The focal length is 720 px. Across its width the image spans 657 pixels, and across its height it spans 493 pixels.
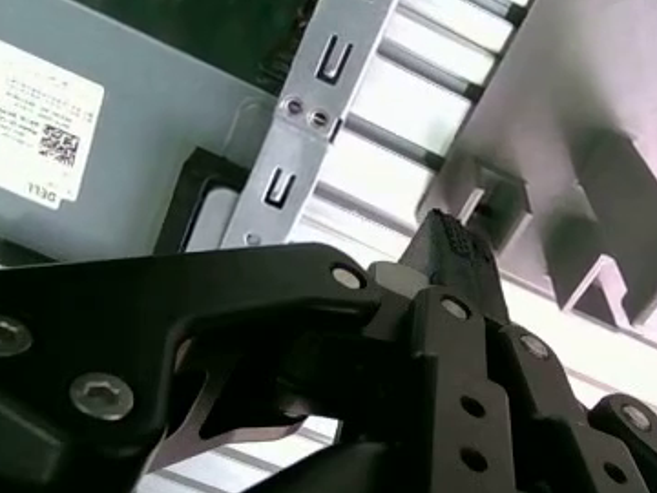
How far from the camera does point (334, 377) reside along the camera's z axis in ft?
0.37

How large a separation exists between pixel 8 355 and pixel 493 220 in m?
0.30

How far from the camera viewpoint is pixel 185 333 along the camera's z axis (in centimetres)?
9.1

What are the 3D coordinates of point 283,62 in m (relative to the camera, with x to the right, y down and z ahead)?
(-0.013, -0.055, 0.224)

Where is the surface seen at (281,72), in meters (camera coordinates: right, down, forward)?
(-0.013, -0.051, 0.217)

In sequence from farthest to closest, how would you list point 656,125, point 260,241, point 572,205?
point 572,205 > point 656,125 > point 260,241

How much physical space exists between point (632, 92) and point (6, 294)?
0.32 meters

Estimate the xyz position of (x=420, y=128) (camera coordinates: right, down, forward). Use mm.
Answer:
(46, -58, 363)

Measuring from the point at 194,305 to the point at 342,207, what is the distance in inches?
11.58

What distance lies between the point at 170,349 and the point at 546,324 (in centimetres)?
35.2

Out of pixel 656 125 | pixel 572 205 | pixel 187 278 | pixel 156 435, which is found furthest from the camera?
pixel 572 205

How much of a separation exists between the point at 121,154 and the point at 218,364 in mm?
125

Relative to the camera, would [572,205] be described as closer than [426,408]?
No

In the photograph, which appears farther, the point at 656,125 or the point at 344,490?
the point at 656,125

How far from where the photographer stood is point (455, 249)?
15.1cm

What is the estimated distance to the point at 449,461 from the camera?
0.260ft

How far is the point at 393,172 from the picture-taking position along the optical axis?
375 millimetres

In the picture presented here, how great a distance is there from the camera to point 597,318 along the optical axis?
0.35 metres

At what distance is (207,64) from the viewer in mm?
198

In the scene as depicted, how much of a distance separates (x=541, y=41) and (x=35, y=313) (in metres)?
0.30

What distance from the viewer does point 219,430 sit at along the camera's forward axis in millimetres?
105

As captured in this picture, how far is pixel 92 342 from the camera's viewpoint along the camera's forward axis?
3.26 inches
